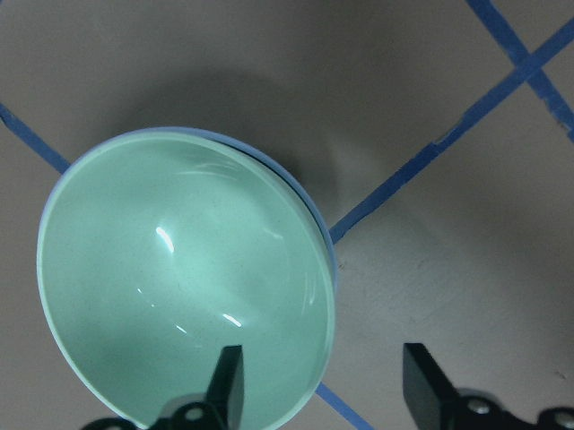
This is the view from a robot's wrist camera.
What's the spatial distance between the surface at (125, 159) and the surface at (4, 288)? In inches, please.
6.8
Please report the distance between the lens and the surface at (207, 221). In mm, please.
260
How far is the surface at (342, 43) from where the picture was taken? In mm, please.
232
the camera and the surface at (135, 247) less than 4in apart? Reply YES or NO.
NO
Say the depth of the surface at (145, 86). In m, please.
0.244
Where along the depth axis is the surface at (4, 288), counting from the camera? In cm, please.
29.4
